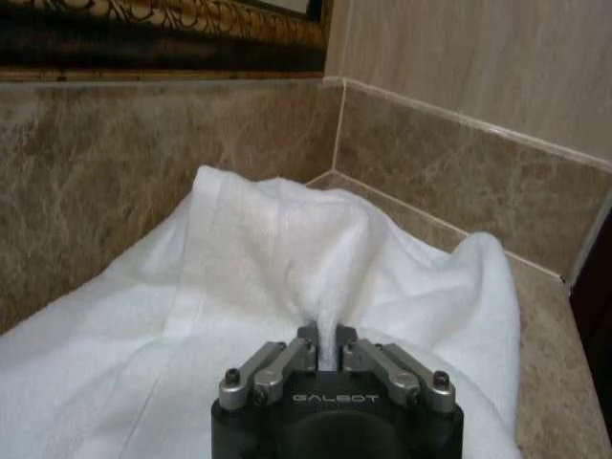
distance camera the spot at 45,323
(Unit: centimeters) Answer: Approximately 20 centimeters.
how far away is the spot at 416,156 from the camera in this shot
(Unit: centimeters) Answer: About 48 centimeters from the camera.
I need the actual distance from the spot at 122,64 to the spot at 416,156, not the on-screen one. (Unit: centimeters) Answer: Best guess: 40 centimeters.
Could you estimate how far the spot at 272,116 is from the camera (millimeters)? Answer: It's about 383 millimeters away.
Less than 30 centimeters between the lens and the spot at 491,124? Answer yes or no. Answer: no
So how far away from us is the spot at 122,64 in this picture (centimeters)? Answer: 23 centimeters, roughly.
